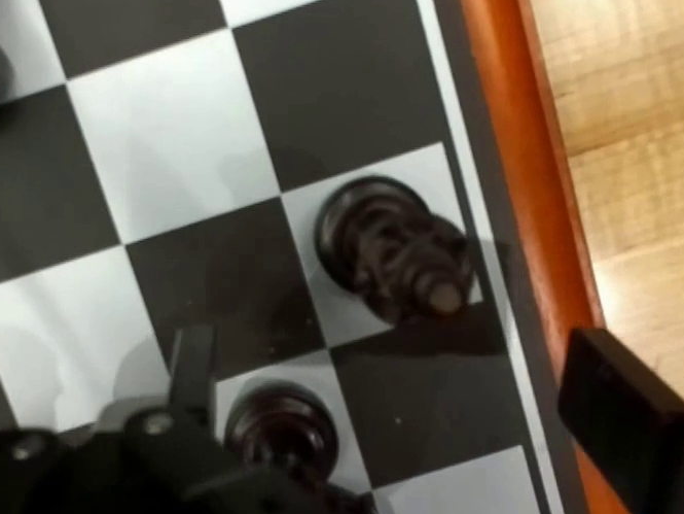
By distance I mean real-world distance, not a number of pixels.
Input: Work out how far point (531,94) is from point (190,15).
Output: roughly 8.2cm
Input: how far away is point (678,417) from point (315,175)
Output: roughly 9.0cm
Input: farther from camera: point (678,417) or point (4,79)?
Output: point (4,79)
